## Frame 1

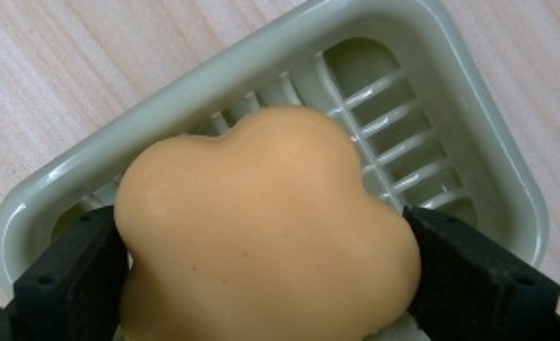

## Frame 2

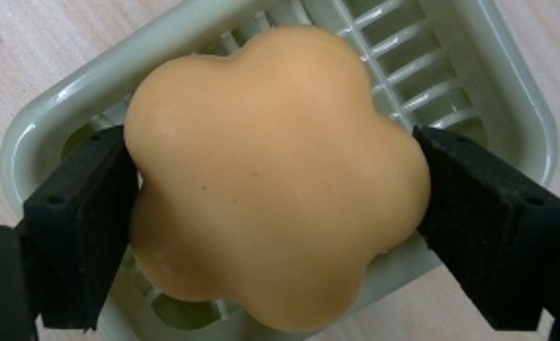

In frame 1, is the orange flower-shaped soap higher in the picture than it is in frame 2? no
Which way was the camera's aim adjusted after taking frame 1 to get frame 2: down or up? down
